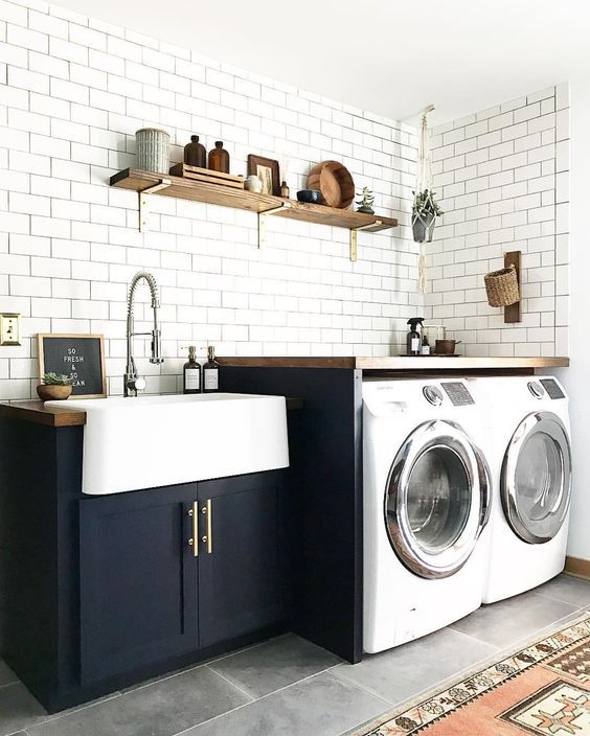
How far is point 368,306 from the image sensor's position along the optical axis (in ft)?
13.5

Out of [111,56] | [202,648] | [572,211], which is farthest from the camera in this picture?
[572,211]

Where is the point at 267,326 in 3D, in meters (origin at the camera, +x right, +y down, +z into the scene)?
(-0.15, -0.22, 3.61)

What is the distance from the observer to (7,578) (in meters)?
2.61

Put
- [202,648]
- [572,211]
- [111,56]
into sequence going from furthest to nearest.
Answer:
[572,211] → [111,56] → [202,648]

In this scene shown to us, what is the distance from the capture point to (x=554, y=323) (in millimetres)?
3680

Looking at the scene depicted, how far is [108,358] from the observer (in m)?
3.02

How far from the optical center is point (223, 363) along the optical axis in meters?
3.25

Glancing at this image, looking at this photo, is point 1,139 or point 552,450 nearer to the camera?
point 1,139

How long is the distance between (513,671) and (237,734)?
3.44 feet

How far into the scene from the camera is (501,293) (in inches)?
149

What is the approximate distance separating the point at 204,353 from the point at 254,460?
0.89 m

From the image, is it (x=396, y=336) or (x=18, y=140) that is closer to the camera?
(x=18, y=140)

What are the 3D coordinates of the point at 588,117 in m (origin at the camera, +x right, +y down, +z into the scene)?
(1.53, -1.31, 3.54)

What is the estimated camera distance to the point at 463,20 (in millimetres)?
3016

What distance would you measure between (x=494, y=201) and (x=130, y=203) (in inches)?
84.1

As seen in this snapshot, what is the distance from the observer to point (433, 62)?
11.3 ft

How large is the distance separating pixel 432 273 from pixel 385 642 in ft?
8.11

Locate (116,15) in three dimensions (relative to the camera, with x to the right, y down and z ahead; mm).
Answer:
(-775, -1534, 2951)

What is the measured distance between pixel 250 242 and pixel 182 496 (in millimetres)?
1583

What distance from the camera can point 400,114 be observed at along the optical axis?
164 inches

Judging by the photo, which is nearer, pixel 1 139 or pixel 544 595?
pixel 1 139

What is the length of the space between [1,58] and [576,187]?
283 cm
